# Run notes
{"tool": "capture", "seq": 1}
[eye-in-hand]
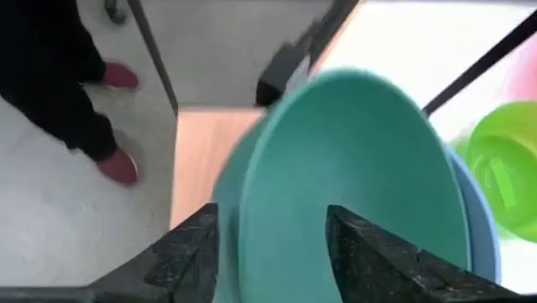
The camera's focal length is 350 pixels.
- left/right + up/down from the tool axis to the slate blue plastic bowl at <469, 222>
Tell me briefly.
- Roughly 0.114 m right and 0.042 m down.
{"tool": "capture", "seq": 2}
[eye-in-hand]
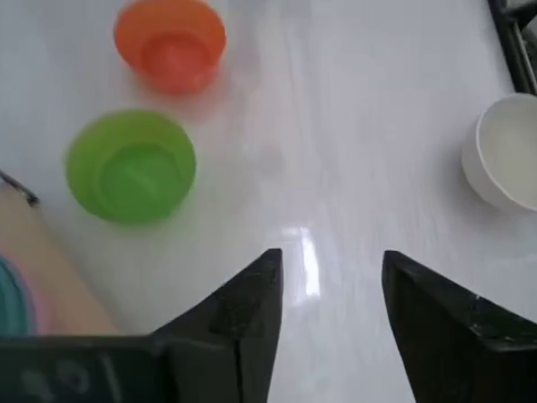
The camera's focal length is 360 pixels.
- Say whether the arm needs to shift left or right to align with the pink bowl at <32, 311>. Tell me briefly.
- Left, judging by the image.
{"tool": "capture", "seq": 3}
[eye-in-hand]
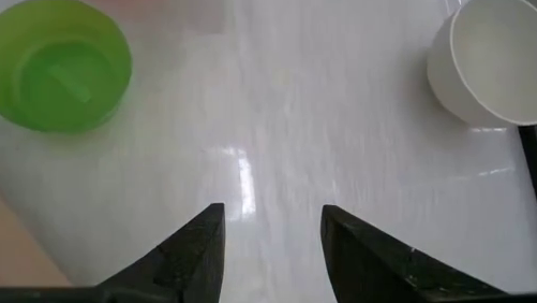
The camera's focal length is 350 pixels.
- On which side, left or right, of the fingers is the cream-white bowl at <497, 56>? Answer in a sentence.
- Pretty sure it's right.
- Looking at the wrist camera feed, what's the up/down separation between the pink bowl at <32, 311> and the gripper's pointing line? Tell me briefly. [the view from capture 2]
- Around 0.090 m down, I think.
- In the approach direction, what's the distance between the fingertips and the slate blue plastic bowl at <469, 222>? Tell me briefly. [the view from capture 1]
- 0.068 m from the fingertips.
